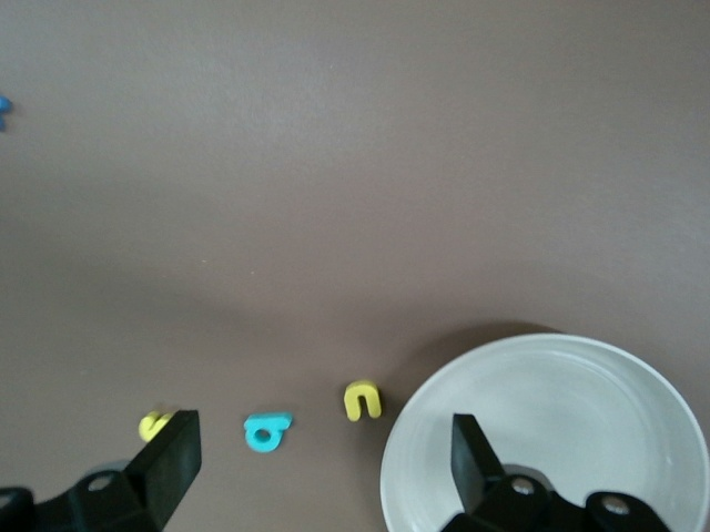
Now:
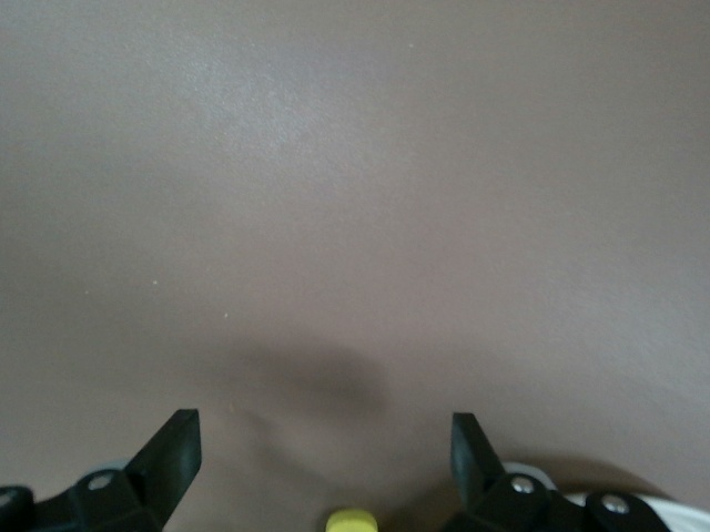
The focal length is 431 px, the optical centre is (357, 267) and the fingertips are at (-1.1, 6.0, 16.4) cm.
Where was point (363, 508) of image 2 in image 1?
[367, 378]
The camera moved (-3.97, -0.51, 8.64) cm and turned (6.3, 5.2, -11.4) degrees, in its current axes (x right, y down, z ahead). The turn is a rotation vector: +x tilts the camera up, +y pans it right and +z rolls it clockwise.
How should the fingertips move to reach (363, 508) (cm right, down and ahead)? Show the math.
In image 1: (367, 378)
Lens distortion: small
With the camera's turn undone = (367, 378) rotated by (-6.3, -5.2, 11.4) degrees = (300, 426)
Parallax in y = 426 - 508 = -82 px
Pixels from centre = 426 - 267 = 159 px
Depth = (focal length × move down - pixels from centre × move ahead) / parallax = (431 × (-0.51) - 159 × 8.64) / (-82) = (-219.81 - 1373.76) / (-82) = -1593.57 / (-82) = 19.4 cm
Right of the camera ≈ 0.2 cm
Down from the camera ≈ 11.0 cm
Offset = (right, down, depth) - fingertips = (0.2, 11.0, 19.4) - (-1.1, 6.0, 16.4) = (1.3, 5.0, 3.0) cm
Is that point where the fingertips would close? no
